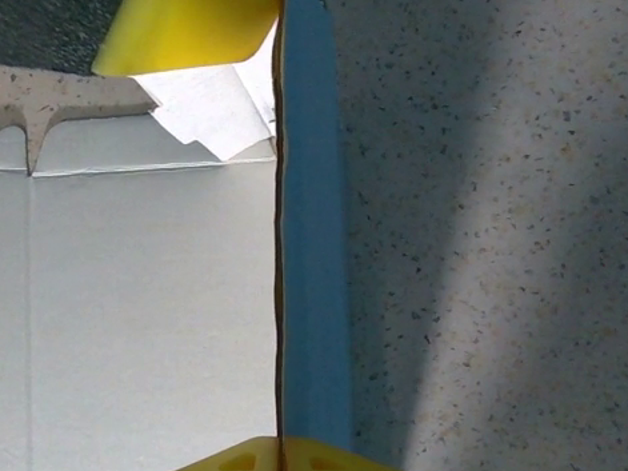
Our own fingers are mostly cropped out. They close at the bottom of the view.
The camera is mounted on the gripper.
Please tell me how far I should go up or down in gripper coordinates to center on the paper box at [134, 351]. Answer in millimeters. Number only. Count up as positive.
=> -79
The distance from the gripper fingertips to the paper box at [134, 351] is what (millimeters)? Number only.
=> 182
